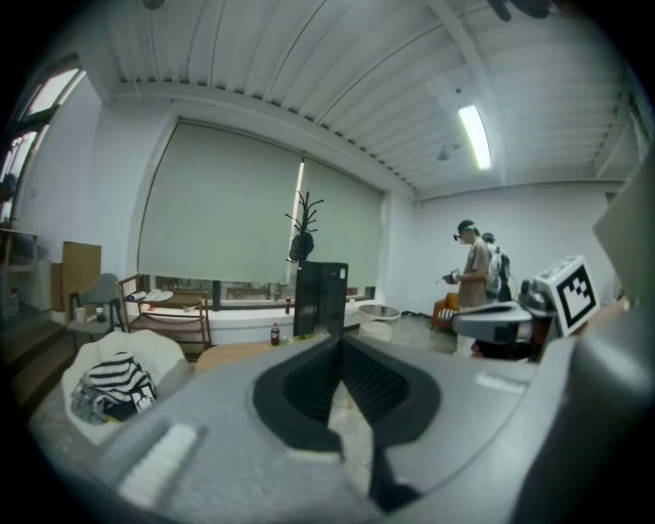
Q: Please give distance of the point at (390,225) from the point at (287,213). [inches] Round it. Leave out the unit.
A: 69
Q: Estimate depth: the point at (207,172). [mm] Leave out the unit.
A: 1203
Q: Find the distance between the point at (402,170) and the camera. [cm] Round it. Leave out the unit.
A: 239
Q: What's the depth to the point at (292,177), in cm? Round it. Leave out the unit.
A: 175
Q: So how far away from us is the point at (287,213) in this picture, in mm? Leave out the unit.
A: 1753
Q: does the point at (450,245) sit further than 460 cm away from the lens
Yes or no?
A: No.
